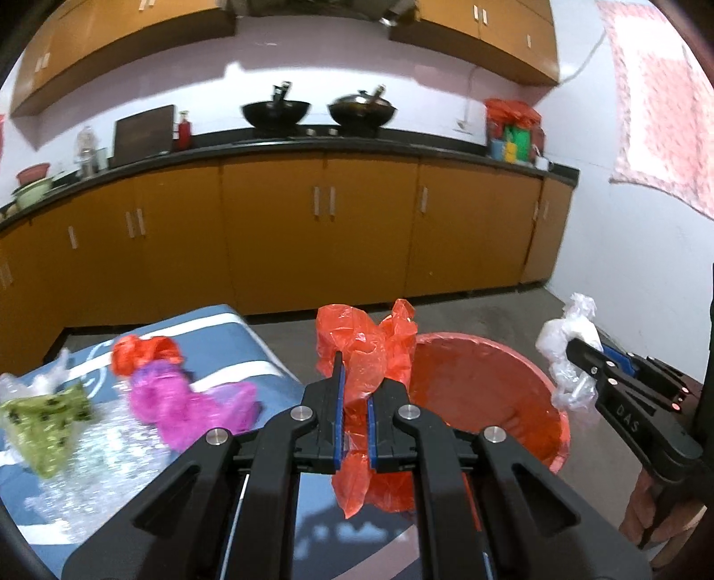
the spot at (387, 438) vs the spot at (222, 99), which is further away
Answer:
The spot at (222, 99) is farther.
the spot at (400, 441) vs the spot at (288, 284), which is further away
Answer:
The spot at (288, 284) is farther.
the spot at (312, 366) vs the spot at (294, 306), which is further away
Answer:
The spot at (294, 306) is farther.
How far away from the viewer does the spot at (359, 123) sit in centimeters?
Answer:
About 106.4 cm from the camera.
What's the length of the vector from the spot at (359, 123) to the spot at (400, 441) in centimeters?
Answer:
It's about 126.5 cm.
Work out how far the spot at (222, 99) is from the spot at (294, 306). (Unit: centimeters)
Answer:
That's roughly 117.8 cm.
